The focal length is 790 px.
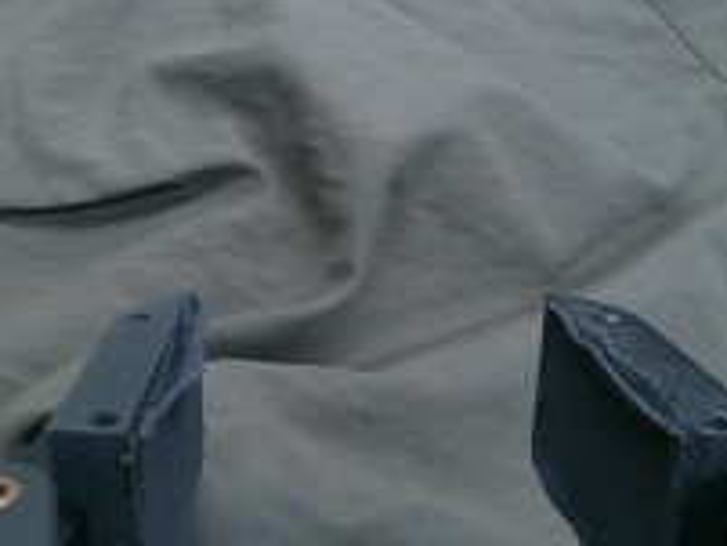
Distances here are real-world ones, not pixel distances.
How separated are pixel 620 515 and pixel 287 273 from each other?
0.11 m

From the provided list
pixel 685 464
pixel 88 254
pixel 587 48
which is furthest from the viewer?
pixel 587 48

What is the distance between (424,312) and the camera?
194 mm

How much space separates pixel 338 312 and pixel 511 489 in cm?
5.5

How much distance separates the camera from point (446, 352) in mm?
188

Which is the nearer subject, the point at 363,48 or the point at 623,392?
the point at 623,392

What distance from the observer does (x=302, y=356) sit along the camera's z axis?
17.6 centimetres

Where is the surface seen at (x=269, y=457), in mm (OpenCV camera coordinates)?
(-19, 37, 155)

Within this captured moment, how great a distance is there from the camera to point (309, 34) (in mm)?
197

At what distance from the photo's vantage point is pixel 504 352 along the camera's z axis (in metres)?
0.19

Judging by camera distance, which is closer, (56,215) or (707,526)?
(707,526)

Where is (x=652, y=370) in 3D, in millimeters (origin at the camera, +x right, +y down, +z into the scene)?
(30, 10, 84)

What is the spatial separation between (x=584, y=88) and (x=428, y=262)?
0.10 metres

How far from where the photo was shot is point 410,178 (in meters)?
0.19

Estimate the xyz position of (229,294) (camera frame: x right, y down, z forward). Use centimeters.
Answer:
(-3.0, 0.5, 17.6)

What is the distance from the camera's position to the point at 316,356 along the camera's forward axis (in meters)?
0.18

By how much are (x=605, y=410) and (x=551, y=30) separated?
0.735 ft

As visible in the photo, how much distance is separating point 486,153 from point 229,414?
0.319 feet

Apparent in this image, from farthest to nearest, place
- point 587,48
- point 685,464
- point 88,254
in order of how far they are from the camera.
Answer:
point 587,48 > point 88,254 > point 685,464

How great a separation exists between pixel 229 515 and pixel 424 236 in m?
0.09

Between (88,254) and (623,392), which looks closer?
(623,392)

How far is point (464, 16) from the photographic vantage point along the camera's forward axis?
27.4 cm

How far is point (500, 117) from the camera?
0.708ft
